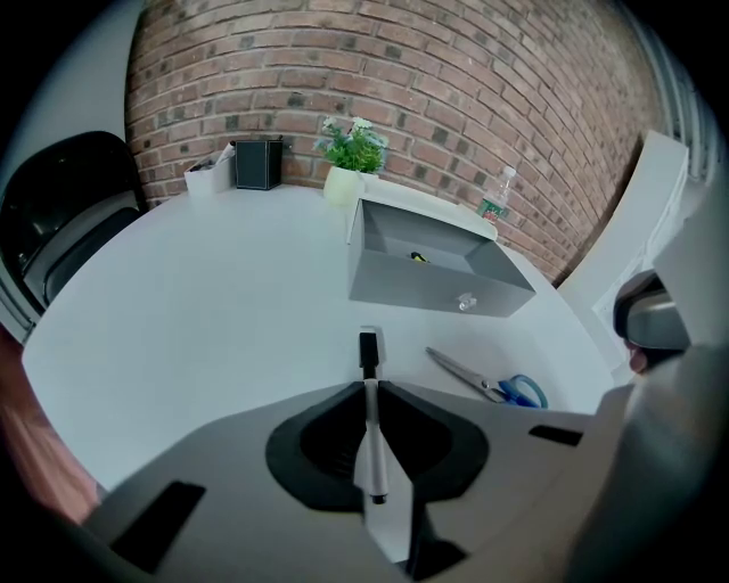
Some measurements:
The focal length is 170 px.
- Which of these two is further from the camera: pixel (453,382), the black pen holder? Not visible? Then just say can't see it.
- The black pen holder
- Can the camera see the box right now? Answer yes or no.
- Yes
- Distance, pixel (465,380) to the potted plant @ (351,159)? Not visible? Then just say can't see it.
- 419 millimeters
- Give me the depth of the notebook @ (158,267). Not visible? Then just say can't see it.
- can't see it
